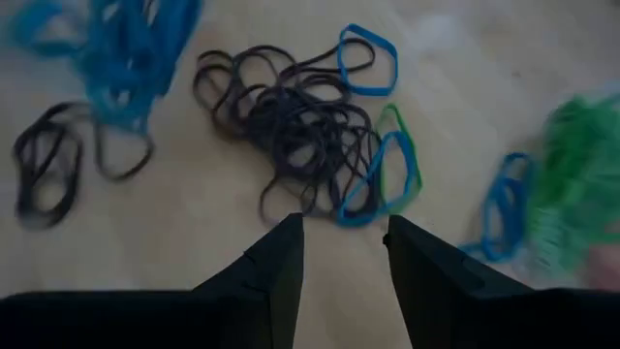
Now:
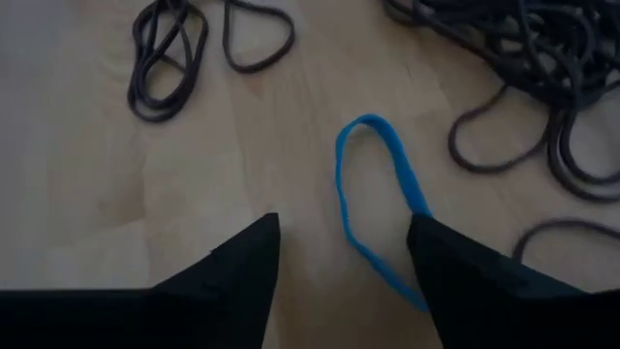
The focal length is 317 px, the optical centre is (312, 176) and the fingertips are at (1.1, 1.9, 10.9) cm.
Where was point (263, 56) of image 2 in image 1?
[129, 166]
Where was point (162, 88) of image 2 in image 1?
[47, 200]
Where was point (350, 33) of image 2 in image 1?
[192, 144]
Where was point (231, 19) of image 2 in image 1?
[102, 138]
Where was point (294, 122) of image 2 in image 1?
[156, 213]
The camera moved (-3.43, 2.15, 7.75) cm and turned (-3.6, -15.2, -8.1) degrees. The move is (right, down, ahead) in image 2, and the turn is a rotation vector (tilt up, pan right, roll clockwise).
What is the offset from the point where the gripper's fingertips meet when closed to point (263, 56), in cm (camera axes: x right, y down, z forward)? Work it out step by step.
Same point in image 1: (129, 166)
Lens distortion: small
Without the rotation = (129, 166) rotated by (3.6, 15.2, 8.1) degrees = (231, 130)
Shift in y = 130 − 56 = 74 px
Pixels from centre = 130 − 176 = -46 px
Depth = (focal length × move down − pixels from centre × move ahead) ÷ shift = (317 × 2.15 − (-46) × 7.75) ÷ 74 = (681.55 − (-356.5)) ÷ 74 = 1038.05 ÷ 74 = 14.0 cm
Right of the camera = (x − centre x) × depth ÷ focal length = (263 − 312) × 14.0 ÷ 317 = -2.2 cm
Down from the camera = (y − centre y) × depth ÷ focal length = (56 − 176) × 14.0 ÷ 317 = -5.3 cm
From the fingertips = (right, down, depth) − fingertips = (-2.2, -5.3, 14.0) − (1.1, 1.9, 10.9) = (-3.3, -7.2, 3.1) cm
Between the fingers? no
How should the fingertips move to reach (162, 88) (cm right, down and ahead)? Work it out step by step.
Same point in image 1: (47, 200)
Lens distortion: small
Without the rotation = (47, 200) rotated by (3.6, 15.2, 8.1) degrees = (167, 151)
Shift in y = 151 − 88 = 63 px
Pixels from centre = 151 − 176 = -25 px
Depth = (focal length × move down − pixels from centre × move ahead) ÷ shift = (317 × 2.15 − (-25) × 7.75) ÷ 63 = (681.55 − (-193.75)) ÷ 63 = 875.3 ÷ 63 = 13.9 cm
Right of the camera = (x − centre x) × depth ÷ focal length = (162 − 312) × 13.9 ÷ 317 = -6.6 cm
Down from the camera = (y − centre y) × depth ÷ focal length = (88 − 176) × 13.9 ÷ 317 = -3.9 cm
From the fingertips = (right, down, depth) − fingertips = (-6.6, -3.9, 13.9) − (1.1, 1.9, 10.9) = (-7.7, -5.8, 3.0) cm
Between the fingers? no
